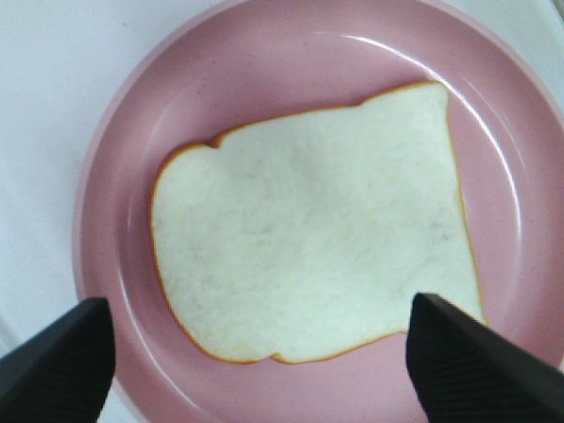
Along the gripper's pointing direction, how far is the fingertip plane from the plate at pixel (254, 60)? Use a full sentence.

The fingertips would come level with the plate at pixel (254, 60) after a forward move of 4.3 inches.

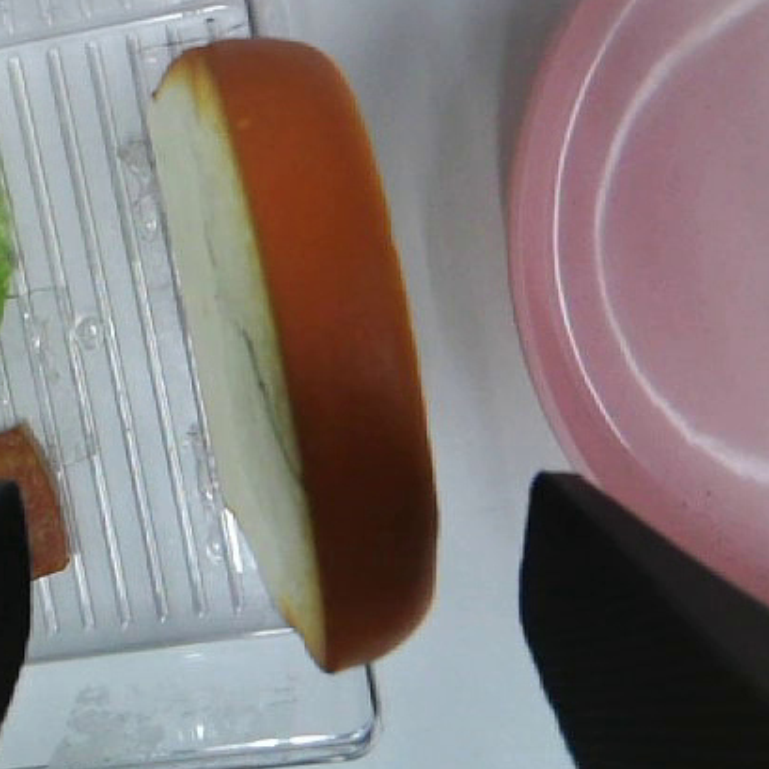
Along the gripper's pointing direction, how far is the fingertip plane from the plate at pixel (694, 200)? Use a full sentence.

The fingertips would come level with the plate at pixel (694, 200) after a forward move of 4.9 inches.

